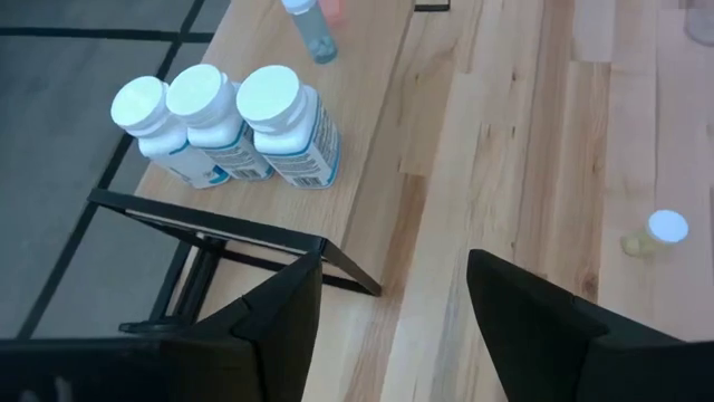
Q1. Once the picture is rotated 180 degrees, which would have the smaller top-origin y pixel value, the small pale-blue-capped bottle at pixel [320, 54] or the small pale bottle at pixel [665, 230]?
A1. the small pale bottle

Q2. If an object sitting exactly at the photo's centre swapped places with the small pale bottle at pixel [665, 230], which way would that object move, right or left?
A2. right

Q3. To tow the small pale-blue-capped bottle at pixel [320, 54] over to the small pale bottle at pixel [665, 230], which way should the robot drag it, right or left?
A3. right

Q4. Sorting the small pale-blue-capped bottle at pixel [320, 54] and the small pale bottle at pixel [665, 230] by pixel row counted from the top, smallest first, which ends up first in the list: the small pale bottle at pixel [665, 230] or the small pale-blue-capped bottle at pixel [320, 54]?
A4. the small pale-blue-capped bottle

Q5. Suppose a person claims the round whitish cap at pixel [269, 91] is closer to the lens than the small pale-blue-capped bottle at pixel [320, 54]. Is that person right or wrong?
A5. right

